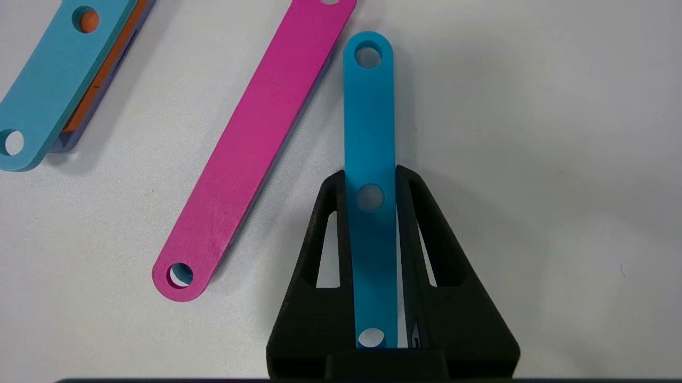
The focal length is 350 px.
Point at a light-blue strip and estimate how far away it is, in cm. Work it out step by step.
Pixel: (39, 104)
Endpoints: (28, 60), (83, 93)
Span in the image = √((83 − 28)² + (93 − 60)²) = 64 px
Actual span ≈ 2.1 cm
Distance from the camera = focal length × actual span ÷ span in the image = 350 × 2.1 ÷ 64 = 11.5 cm
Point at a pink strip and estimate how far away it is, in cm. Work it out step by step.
Pixel: (313, 23)
Endpoints: (224, 129), (275, 156)
Span in the image = √((275 − 224)² + (156 − 129)²) = 58 px
Actual span ≈ 2.0 cm
Distance from the camera = focal length × actual span ÷ span in the image = 350 × 2.0 ÷ 58 = 12.1 cm
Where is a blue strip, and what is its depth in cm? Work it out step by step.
Pixel: (368, 83)
Endpoints: (367, 32), (372, 327)
Span in the image = √((372 − 367)² + (327 − 32)²) = 295 px
Actual span ≈ 10.6 cm
Distance from the camera = focal length × actual span ÷ span in the image = 350 × 10.6 ÷ 295 = 12.6 cm
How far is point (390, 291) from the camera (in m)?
0.125
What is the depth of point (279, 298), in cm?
13.2
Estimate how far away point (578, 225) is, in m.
0.134
